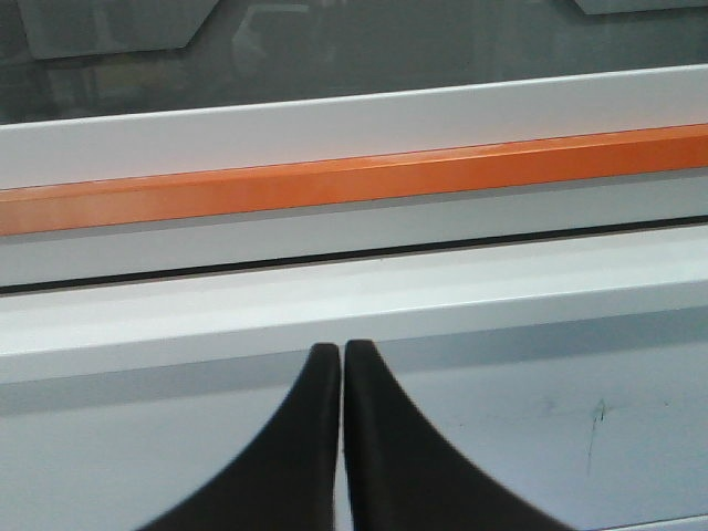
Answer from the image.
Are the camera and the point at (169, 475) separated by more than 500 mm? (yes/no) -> no
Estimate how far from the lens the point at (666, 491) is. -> around 40.0 cm
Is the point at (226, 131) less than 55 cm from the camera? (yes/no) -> yes
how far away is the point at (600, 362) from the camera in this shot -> around 35.0 cm
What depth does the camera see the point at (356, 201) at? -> around 33.4 cm
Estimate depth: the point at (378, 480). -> around 6.8 cm
